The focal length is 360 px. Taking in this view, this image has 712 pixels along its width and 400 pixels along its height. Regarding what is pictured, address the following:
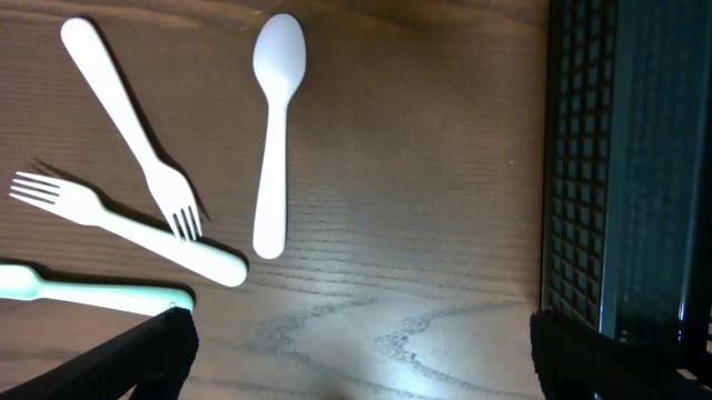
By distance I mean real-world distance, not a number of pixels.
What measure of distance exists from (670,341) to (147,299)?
1.221 ft

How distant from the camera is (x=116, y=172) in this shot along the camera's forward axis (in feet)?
0.81

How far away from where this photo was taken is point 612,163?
174mm

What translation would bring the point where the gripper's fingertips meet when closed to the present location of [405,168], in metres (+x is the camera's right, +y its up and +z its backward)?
(0.033, 0.056, -0.149)

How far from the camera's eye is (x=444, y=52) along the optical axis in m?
0.23

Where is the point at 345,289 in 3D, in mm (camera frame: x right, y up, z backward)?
(-9, -63, -257)

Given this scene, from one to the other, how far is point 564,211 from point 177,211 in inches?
9.85

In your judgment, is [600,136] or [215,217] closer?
[600,136]

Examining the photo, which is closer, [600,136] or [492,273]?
[600,136]

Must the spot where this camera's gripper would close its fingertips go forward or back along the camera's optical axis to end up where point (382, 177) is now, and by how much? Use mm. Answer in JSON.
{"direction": "forward", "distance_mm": 150}

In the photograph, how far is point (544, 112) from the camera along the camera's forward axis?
0.24 m

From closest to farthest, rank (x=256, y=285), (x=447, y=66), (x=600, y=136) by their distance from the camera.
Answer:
(x=600, y=136) → (x=447, y=66) → (x=256, y=285)

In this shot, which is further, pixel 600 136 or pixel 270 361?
pixel 270 361

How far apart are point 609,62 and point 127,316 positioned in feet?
1.11

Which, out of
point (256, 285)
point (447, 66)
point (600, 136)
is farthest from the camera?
point (256, 285)

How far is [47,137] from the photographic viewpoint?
24.3 centimetres

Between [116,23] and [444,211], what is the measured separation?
0.25m

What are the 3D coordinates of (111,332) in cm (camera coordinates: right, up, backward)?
(-18.2, -9.7, -26.3)

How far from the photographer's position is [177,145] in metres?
0.24

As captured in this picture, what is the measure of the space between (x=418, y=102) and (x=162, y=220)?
19.3 centimetres

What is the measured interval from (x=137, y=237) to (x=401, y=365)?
20.7 centimetres

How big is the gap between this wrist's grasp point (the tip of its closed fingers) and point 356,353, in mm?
186

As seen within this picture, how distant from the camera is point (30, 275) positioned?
9.86 inches

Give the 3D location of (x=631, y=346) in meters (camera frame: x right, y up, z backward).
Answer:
(0.196, -0.104, -0.256)

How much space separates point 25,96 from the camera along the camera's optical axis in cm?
23.9

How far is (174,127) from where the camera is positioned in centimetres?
24.2

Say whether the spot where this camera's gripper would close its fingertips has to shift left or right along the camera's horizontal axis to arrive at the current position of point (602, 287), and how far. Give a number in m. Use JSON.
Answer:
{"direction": "right", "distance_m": 0.124}
